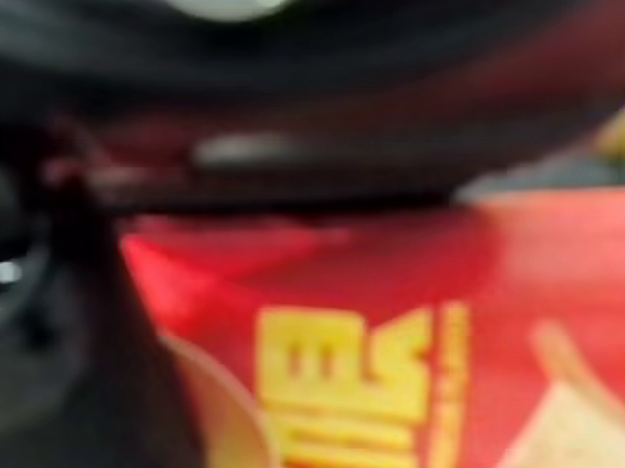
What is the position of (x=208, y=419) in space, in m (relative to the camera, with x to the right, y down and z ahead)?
(-0.014, 0.025, 0.068)

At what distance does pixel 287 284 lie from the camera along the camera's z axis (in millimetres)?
68

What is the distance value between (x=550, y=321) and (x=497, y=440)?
17 mm

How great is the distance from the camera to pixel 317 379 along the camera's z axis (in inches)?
2.62

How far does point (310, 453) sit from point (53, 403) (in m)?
0.033

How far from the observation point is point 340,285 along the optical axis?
67 mm

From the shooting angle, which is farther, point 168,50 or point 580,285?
point 580,285

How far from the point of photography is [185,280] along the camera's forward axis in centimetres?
6.9

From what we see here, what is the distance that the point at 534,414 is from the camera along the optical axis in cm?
6.7

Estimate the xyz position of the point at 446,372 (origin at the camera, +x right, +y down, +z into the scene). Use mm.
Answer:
(17, 18, 67)

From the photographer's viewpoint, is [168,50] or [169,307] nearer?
[168,50]

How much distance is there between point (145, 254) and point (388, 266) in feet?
0.104

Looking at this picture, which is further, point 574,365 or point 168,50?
point 574,365

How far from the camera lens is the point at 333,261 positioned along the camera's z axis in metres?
0.068

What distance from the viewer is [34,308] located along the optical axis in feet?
0.156

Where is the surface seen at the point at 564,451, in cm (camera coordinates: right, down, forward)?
(3.2, 2.8, 6.7)

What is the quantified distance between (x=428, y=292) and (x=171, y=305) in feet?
0.109

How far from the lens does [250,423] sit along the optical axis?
0.220ft

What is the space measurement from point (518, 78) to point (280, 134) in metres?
0.021

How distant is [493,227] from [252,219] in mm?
31

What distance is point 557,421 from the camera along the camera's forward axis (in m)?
0.067
